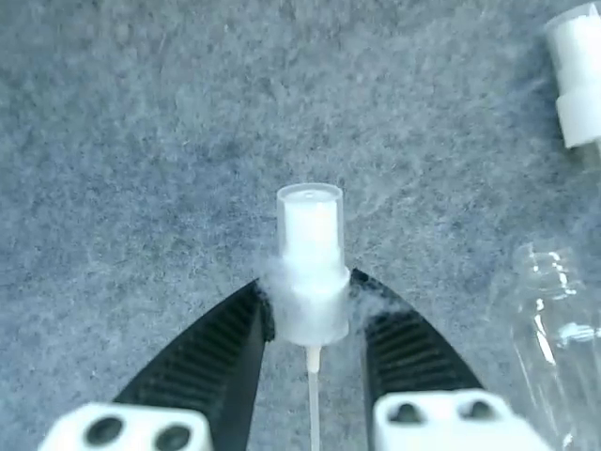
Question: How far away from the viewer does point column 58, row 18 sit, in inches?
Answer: About 6.4 in.

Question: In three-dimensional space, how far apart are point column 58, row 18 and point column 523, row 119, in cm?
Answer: approx 17.5 cm

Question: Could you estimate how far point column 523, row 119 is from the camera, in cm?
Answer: The depth is 14.8 cm.

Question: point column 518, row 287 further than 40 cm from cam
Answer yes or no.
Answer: No

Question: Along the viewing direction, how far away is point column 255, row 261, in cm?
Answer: 17.0 cm or so.

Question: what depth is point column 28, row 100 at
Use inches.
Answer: 6.7 in, roughly.

